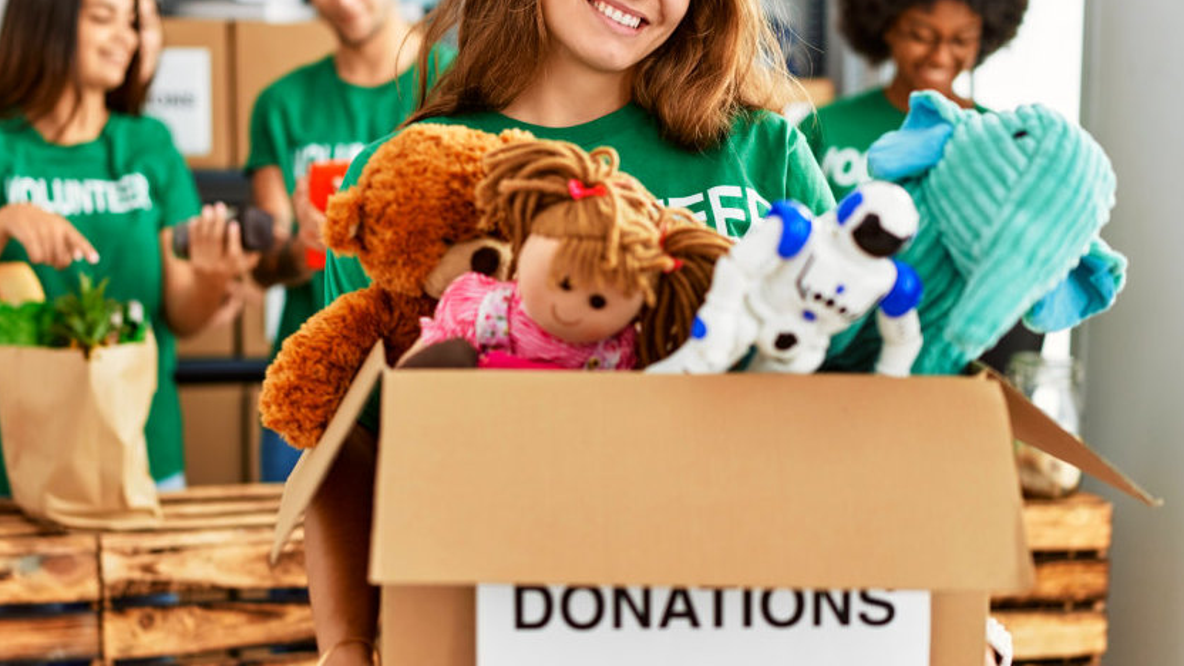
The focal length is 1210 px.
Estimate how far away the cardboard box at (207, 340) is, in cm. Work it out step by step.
Endpoints: (178, 340), (236, 338)
Physical size ≈ 14.5 cm
Size in the image = √((236 − 178)² + (340 − 338)²) = 58 px
Distance from the camera = focal length × physical size / size in the image = 1210 × 14.5 / 58 = 302.5 cm
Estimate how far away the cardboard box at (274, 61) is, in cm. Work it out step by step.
Endpoints: (238, 22), (239, 164)
Physical size ≈ 34.2 cm
Size in the image = √((239 − 238)² + (164 − 22)²) = 142 px
Distance from the camera = focal length × physical size / size in the image = 1210 × 34.2 / 142 = 291.4 cm
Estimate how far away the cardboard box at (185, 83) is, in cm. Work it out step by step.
Endpoints: (189, 18), (192, 166)
Physical size ≈ 35.5 cm
Size in the image = √((192 − 189)² + (166 − 18)²) = 148 px
Distance from the camera = focal length × physical size / size in the image = 1210 × 35.5 / 148 = 290.2 cm
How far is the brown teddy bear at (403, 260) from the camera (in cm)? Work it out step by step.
Endpoints: (264, 378), (532, 137)
Physical size ≈ 25.7 cm
Size in the image = √((532 − 264)² + (378 − 137)²) = 360 px
Distance from the camera = focal length × physical size / size in the image = 1210 × 25.7 / 360 = 86.4 cm
